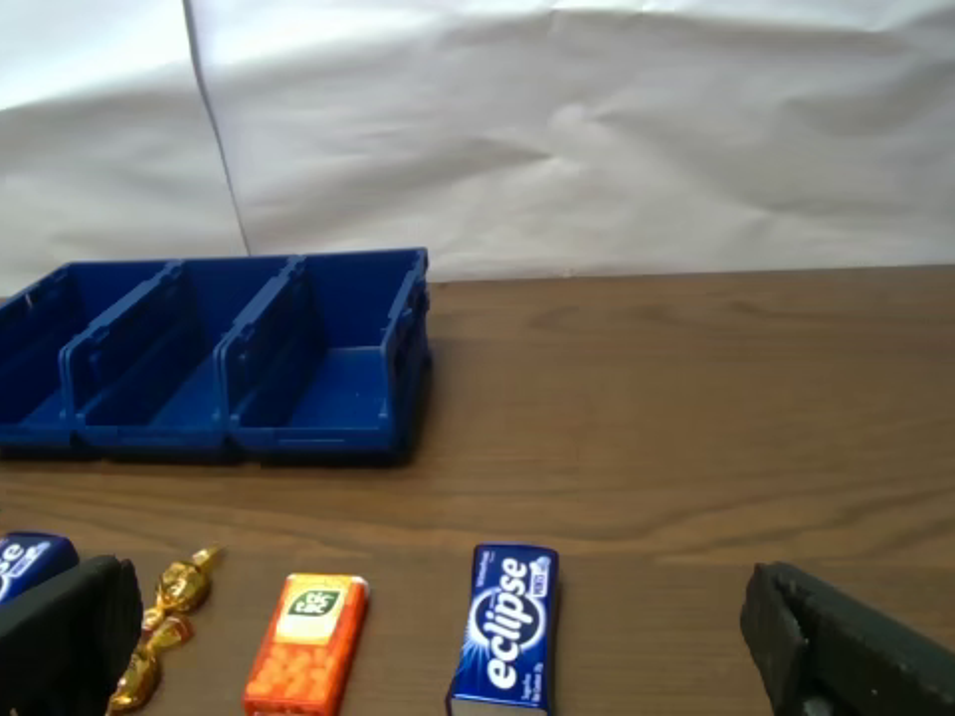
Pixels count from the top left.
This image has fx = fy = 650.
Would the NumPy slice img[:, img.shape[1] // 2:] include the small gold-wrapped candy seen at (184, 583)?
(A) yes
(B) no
B
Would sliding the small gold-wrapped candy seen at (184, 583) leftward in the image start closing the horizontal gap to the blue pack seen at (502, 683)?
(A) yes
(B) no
B
